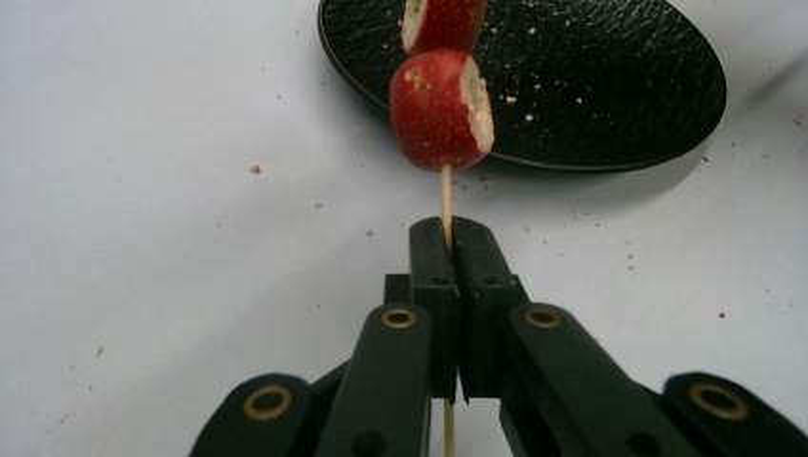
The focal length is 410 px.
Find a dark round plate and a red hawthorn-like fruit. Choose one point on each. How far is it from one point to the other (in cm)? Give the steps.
Dark round plate: at (601, 71), depth ≈ 22.0 cm
Red hawthorn-like fruit: at (441, 119), depth ≈ 8.9 cm
Gap across the image ≈ 11.5 cm
Depth gap = 22.0 − 8.9 = 13.1 cm
Distance = √(gap across the image² + depth gap²) = √(11.5² + 13.1²) = 17.4 cm
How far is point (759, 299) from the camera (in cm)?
15.7
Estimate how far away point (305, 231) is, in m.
0.156
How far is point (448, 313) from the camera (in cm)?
7.8
